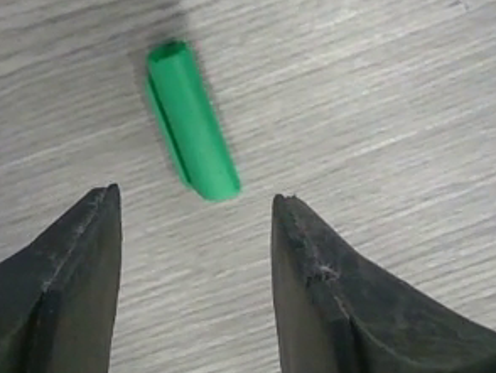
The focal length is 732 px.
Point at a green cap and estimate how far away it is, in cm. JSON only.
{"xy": [193, 120], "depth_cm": 17.7}
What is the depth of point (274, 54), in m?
0.18
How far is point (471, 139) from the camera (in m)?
0.20
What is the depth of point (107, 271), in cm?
12.6
